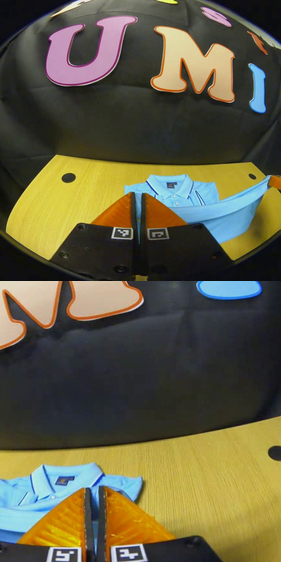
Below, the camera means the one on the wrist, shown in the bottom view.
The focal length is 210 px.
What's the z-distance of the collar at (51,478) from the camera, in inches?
Approximately 16.8 inches
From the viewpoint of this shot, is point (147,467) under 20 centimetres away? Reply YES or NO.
NO
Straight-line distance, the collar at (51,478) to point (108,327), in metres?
Approximately 0.394 metres
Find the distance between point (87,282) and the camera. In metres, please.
Approximately 0.291 metres
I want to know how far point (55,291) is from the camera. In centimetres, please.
Approximately 28.9 centimetres
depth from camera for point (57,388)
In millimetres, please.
Approximately 413 millimetres
